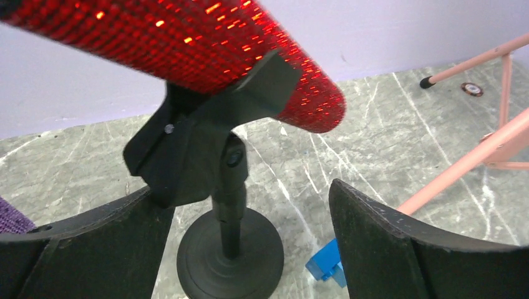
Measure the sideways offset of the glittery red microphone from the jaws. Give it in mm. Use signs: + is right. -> -15
